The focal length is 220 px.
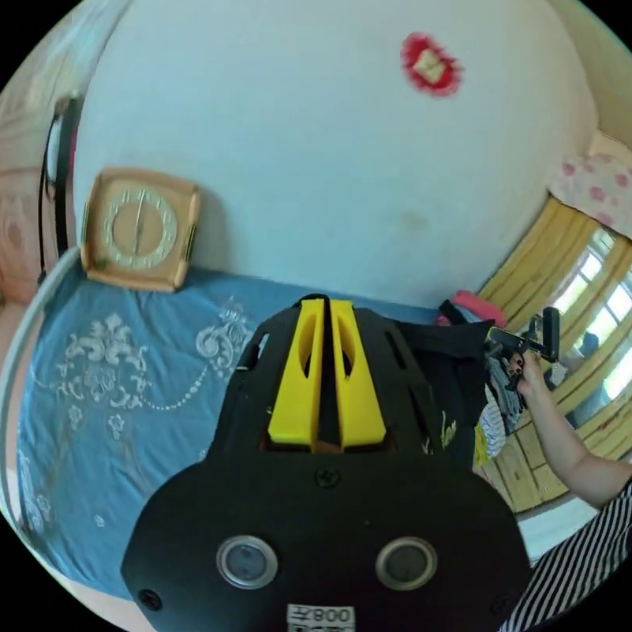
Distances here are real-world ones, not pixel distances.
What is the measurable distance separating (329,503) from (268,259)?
1.032m

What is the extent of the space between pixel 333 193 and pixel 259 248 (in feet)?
1.323

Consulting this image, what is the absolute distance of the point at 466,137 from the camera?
716 mm

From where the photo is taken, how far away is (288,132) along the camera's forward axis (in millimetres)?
620

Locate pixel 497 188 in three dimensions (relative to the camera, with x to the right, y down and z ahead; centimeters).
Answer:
(116.5, -82.3, 97.7)

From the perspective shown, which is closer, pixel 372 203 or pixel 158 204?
pixel 158 204

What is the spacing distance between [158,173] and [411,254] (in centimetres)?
131.4

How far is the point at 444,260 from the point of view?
1.346 metres

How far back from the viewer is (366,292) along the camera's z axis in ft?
4.430

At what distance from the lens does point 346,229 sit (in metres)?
0.996

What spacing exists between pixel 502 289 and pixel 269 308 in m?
2.063

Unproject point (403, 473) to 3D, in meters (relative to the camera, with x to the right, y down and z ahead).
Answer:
(0.022, 0.042, 0.047)

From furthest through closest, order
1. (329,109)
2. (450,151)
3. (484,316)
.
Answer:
(484,316) > (450,151) > (329,109)

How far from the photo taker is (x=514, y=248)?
1.514m

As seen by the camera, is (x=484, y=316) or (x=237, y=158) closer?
(x=237, y=158)

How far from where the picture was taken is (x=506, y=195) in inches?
40.65

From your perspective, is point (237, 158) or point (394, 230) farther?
point (394, 230)

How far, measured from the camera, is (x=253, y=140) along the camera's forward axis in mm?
610

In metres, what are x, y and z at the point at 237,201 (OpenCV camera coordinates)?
(-0.311, -0.438, 0.763)

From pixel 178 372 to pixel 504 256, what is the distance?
2.469m

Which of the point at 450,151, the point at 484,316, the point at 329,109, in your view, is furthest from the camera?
the point at 484,316

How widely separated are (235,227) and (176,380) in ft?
2.031

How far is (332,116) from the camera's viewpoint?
60.3 centimetres
